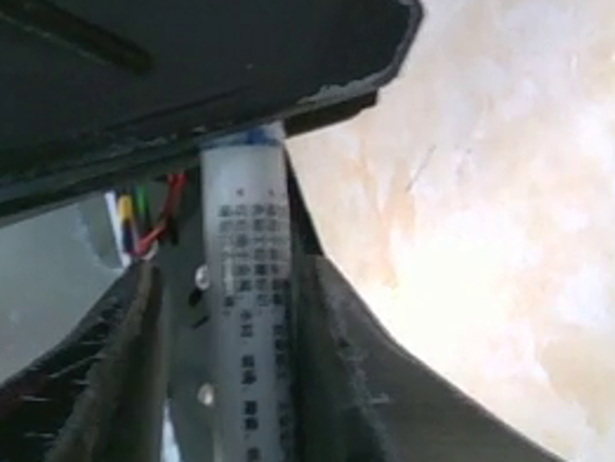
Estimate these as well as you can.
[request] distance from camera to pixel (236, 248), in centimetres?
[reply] 12.7 centimetres
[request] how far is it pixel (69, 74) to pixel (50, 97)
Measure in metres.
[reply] 0.004 metres
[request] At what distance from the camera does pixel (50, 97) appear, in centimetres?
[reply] 12.2 centimetres
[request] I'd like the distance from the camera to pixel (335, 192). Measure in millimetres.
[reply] 392 millimetres
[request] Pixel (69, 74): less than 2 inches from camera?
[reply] No
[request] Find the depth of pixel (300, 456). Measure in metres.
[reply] 0.124 metres
